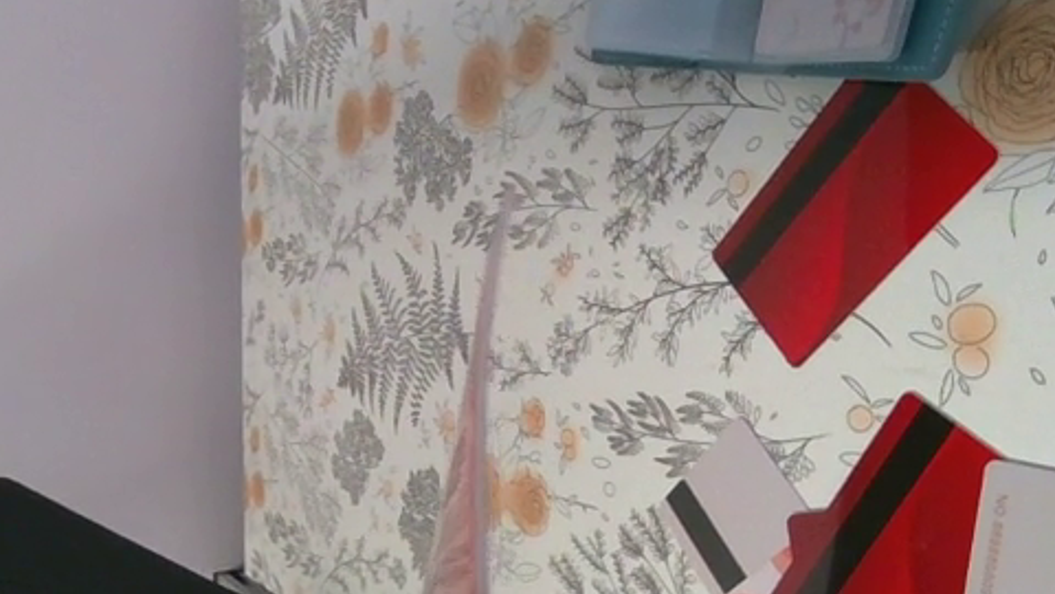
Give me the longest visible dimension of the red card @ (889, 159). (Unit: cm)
Looks like 8.3cm.

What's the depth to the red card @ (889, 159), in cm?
Its depth is about 27.0cm.

